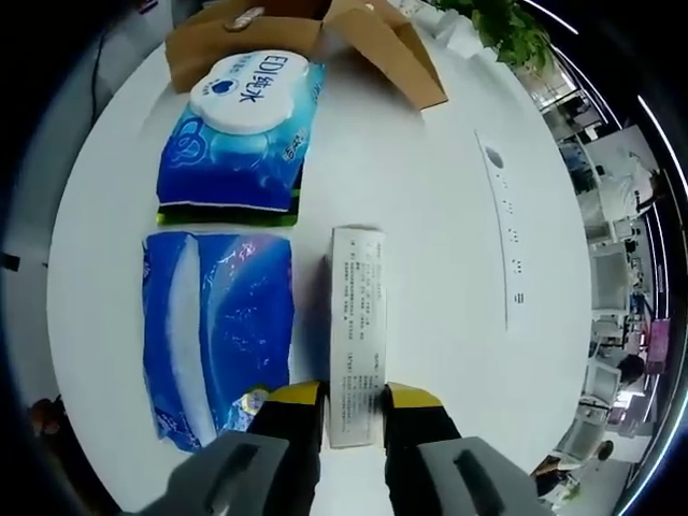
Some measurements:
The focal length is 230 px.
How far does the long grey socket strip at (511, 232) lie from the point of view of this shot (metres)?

0.254 m

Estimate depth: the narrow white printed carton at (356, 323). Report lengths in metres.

0.100 m

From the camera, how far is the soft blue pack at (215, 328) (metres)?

0.088 m

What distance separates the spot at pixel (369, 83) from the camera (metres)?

0.206 m

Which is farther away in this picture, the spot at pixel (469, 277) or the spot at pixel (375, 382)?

the spot at pixel (469, 277)

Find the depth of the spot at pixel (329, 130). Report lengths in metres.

0.181 m

